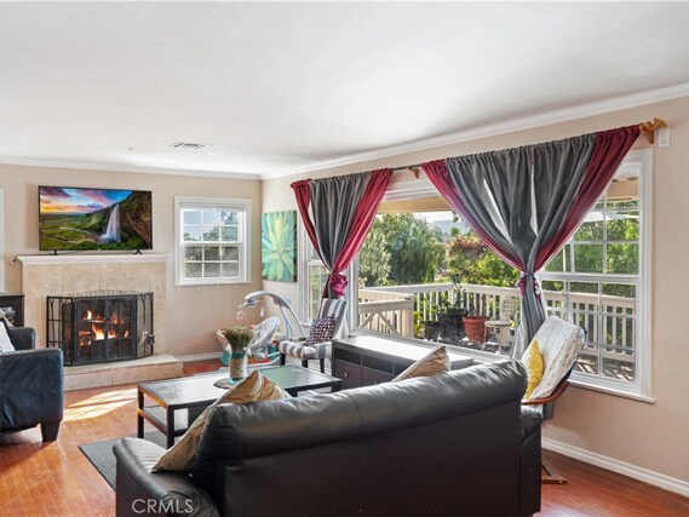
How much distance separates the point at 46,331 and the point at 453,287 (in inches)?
175

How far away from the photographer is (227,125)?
4.55 metres

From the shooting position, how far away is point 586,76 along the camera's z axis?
3.21m

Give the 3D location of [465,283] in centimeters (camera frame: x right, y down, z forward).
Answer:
(128, 27, 610)

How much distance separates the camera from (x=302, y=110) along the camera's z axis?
406 cm

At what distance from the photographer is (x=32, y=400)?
4.18m

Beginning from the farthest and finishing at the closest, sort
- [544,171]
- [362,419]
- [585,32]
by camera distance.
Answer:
[544,171] > [585,32] > [362,419]

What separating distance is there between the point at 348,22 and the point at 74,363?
5.22m

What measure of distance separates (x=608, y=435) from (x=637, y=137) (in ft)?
6.34

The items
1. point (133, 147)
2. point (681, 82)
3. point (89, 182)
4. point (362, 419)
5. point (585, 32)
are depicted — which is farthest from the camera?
point (89, 182)

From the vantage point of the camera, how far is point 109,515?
314 centimetres

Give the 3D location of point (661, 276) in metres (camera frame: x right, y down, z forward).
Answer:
(1.95, 0.11, 3.53)

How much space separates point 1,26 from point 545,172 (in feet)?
10.8

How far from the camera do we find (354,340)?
5390mm

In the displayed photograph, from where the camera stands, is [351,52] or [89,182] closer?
[351,52]

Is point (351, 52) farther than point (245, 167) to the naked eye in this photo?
No

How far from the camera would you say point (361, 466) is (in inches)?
84.0

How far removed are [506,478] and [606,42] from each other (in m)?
2.07

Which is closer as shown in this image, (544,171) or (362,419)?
(362,419)

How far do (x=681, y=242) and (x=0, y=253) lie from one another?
6262 millimetres

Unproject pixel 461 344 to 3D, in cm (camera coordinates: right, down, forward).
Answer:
(112, 82, 550)

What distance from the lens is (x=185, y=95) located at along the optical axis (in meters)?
3.65

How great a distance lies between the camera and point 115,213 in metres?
6.74
